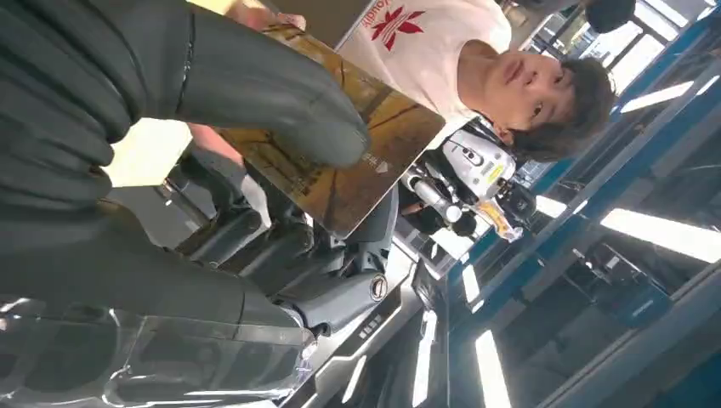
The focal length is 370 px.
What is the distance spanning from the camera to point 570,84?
2.187 feet

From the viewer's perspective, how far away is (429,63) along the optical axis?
0.792 metres

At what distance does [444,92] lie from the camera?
79.9 centimetres

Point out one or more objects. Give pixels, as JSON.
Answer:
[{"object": "card", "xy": [373, 144]}]
